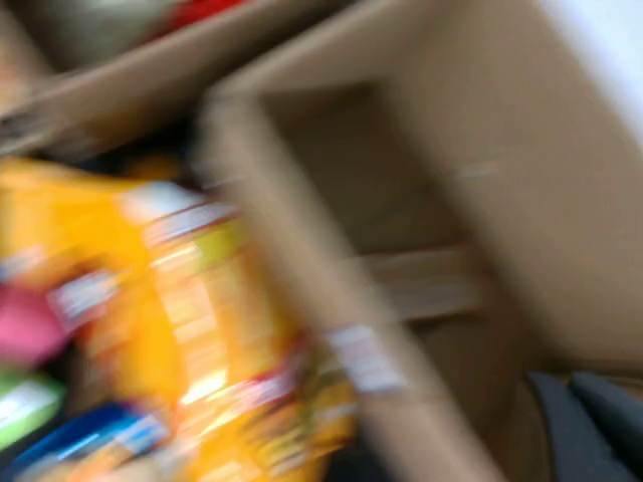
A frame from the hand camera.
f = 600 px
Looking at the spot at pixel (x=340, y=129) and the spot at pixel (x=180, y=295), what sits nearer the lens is the spot at pixel (x=180, y=295).
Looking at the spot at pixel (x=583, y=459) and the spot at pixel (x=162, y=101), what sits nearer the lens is the spot at pixel (x=583, y=459).
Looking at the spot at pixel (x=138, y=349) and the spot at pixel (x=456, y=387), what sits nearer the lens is the spot at pixel (x=138, y=349).
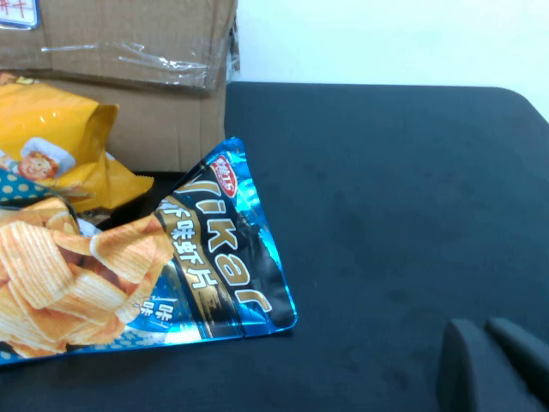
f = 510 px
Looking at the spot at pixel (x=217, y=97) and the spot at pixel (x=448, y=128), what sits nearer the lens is the spot at pixel (x=217, y=97).
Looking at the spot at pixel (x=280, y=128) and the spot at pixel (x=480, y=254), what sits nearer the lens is the spot at pixel (x=480, y=254).
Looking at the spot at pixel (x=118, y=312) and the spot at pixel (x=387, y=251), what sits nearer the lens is the spot at pixel (x=118, y=312).
